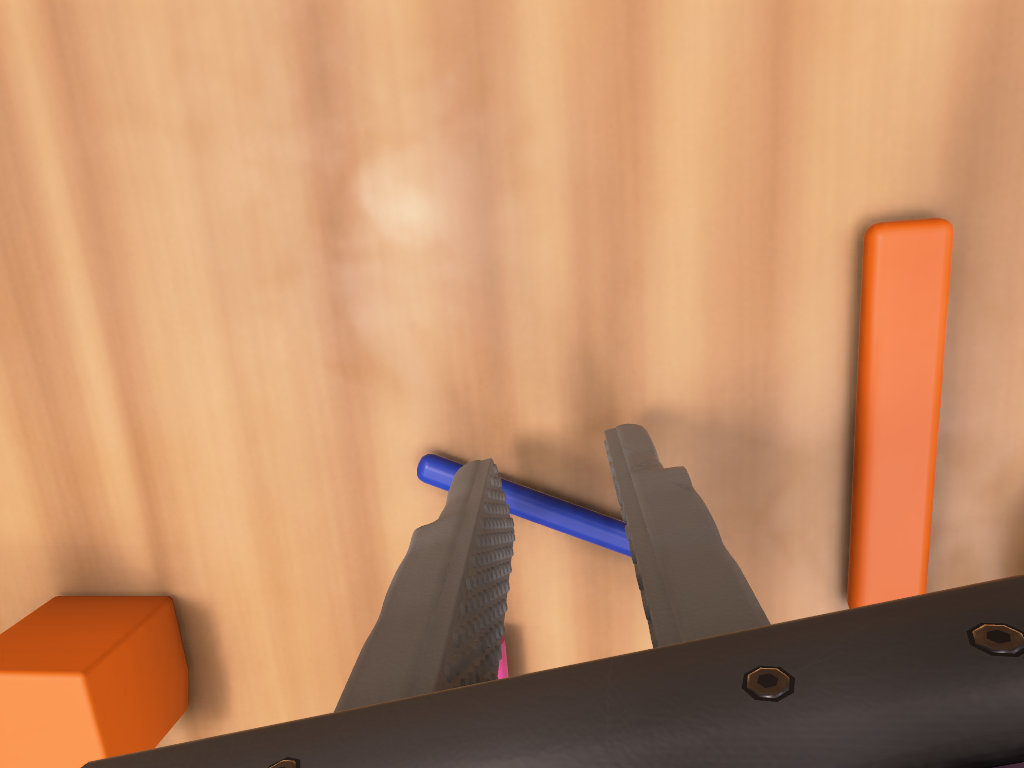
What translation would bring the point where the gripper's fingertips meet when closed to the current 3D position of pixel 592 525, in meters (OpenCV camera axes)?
(0.012, 0.017, 0.021)

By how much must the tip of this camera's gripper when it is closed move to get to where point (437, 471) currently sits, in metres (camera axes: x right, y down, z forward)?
(-0.037, 0.000, 0.023)

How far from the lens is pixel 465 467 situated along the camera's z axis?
0.178 m

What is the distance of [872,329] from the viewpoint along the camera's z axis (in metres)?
0.179

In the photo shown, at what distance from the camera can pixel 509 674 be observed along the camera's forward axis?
0.231 m

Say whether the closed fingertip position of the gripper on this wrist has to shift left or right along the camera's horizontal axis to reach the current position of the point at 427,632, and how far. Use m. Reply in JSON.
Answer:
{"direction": "left", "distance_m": 0.027}

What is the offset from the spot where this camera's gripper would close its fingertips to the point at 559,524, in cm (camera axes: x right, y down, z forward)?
(0.2, 1.7, 2.2)

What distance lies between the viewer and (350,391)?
8.35 inches

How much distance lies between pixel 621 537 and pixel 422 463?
0.067 m

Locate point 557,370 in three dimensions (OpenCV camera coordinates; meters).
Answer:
(0.014, -0.004, 0.201)

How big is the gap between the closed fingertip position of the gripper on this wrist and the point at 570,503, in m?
0.027

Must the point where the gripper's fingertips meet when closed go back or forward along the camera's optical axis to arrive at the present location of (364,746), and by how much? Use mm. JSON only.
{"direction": "back", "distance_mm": 115}

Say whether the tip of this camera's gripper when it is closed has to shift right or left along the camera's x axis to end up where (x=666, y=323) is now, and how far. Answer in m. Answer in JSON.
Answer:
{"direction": "right", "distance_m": 0.033}

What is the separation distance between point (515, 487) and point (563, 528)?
0.020 m

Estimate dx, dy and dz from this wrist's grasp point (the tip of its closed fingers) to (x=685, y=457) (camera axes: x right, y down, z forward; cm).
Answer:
(4.1, -0.5, 2.0)

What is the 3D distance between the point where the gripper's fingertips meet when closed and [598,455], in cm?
2.8

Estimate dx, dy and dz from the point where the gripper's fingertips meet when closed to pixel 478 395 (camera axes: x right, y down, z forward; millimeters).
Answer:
(-24, -24, 24)

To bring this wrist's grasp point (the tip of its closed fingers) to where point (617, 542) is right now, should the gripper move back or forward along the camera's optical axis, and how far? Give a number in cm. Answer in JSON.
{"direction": "forward", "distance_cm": 2.1}

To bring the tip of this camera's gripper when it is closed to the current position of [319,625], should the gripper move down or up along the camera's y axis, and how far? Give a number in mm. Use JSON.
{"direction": "down", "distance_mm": 60}
